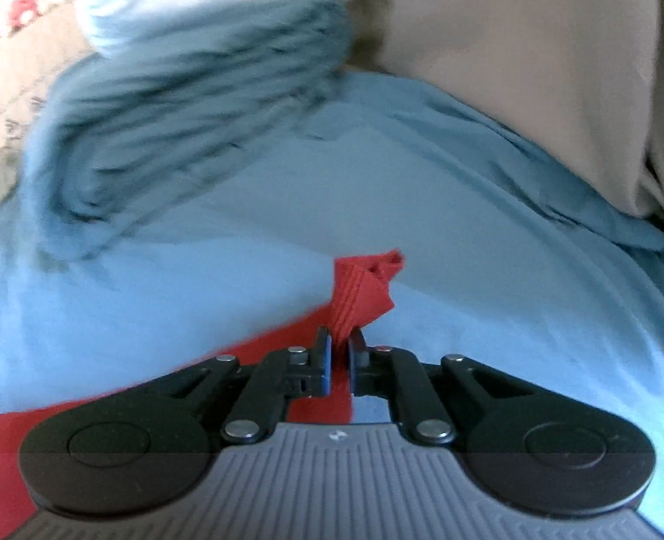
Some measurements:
depth of point (382, 170) 0.259 metres
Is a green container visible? No
Point to a folded blue duvet, then give the depth in meters. (192, 118), 0.262 metres
